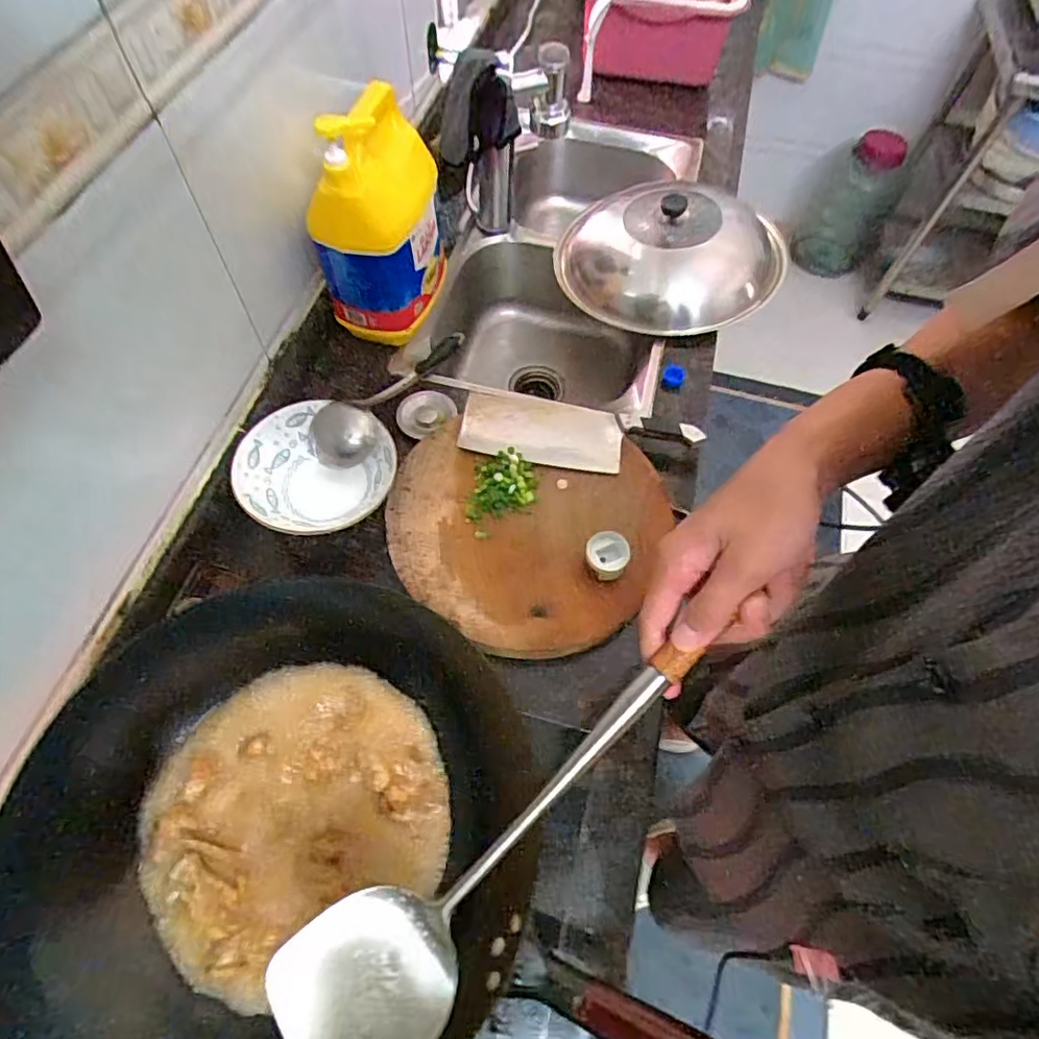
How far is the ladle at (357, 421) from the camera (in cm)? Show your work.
Endpoints: (326, 464), (458, 333)
True span ≈ 25.9 cm
Apparent span = √((458 - 326)² + (464 - 333)²) = 186 px
Focal length ≈ 610 px
Depth = focal length × true span / apparent span = 610 × 25.9 / 186 = 84.9 cm
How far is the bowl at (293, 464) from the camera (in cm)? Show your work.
Endpoints: (229, 468), (396, 468)
True span ≈ 21.1 cm
Apparent span = 396 - 229 = 167 px
Depth = focal length × true span / apparent span = 610 × 21.1 / 167 = 77.1 cm
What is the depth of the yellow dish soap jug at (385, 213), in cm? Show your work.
Endpoints: (371, 81), (395, 345)
True span ≈ 35.3 cm
Apparent span = √((395 - 371)² + (345 - 81)²) = 265 px
Depth = focal length × true span / apparent span = 610 × 35.3 / 265 = 81.3 cm
